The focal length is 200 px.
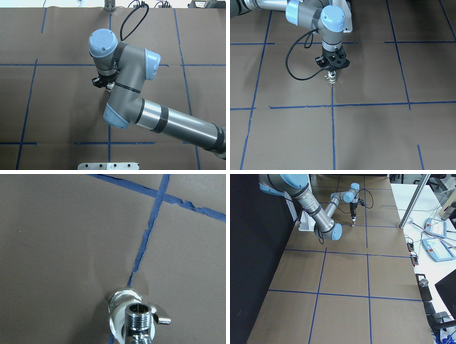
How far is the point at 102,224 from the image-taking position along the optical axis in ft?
0.83

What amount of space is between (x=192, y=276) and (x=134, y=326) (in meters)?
0.14

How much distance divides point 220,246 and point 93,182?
0.612 ft

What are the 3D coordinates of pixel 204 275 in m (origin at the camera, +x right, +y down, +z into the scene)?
(0.123, 0.022, 0.259)

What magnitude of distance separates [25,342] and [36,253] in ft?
0.39

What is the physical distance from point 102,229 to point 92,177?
0.220ft

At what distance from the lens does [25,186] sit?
0.815 ft

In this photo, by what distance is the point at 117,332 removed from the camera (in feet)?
0.58

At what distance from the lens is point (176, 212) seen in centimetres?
25.2

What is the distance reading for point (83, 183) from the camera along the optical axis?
249 millimetres

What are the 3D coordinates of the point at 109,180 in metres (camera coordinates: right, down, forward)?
(-0.005, -0.100, 0.249)

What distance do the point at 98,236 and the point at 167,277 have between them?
10.5 cm

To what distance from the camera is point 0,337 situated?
0.857ft

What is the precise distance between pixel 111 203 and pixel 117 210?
0.038ft

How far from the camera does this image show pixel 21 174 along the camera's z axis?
247 millimetres

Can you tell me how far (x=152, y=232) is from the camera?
0.833 ft

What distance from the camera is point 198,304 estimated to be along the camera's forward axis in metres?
0.26

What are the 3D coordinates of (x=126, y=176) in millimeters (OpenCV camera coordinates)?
(17, -106, 248)
